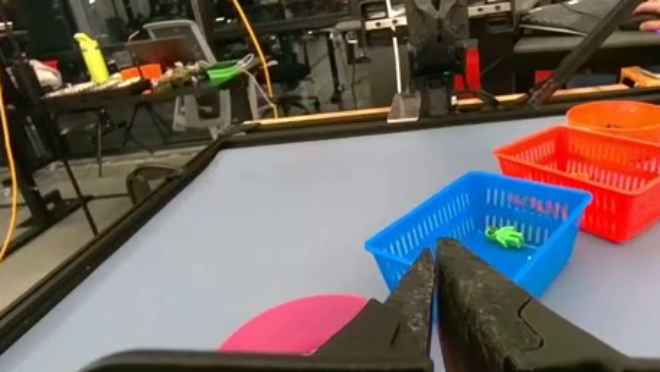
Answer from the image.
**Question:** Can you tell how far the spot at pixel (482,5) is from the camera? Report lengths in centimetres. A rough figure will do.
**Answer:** The depth is 52 centimetres.

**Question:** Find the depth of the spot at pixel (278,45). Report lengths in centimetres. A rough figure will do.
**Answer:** Its depth is about 361 centimetres.

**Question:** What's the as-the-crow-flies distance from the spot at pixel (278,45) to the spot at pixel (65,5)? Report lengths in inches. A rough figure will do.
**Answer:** Looks like 54 inches.

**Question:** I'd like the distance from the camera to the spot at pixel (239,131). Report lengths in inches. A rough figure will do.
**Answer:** That's 33 inches.

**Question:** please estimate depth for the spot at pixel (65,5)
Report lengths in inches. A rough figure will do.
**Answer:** Estimated at 123 inches.

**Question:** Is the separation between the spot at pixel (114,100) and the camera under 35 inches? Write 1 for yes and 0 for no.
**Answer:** 0

